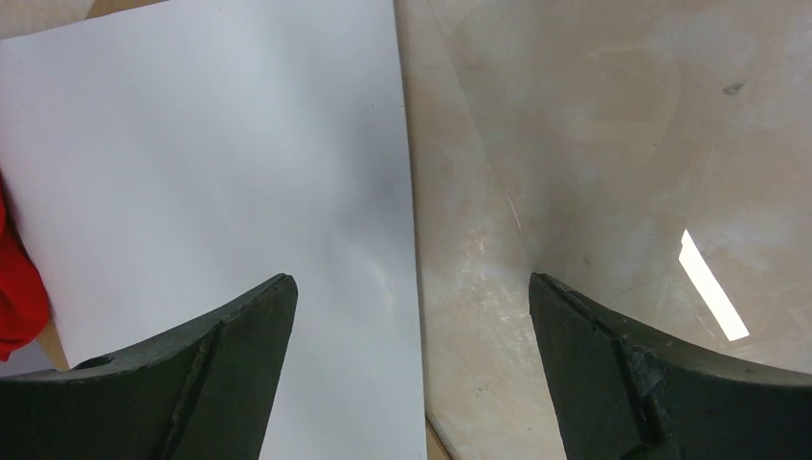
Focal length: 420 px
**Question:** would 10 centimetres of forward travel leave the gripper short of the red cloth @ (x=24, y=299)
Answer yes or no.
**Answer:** No

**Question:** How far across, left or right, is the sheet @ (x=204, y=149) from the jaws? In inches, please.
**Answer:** Maybe 3.9 inches to the left.

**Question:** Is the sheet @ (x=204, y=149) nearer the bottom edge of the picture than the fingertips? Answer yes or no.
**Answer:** No.

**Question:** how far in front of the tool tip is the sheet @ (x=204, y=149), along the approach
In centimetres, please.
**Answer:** The sheet @ (x=204, y=149) is 7.4 centimetres ahead.

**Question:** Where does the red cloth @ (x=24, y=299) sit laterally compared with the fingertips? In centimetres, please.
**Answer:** 27.0 centimetres to the left or so.

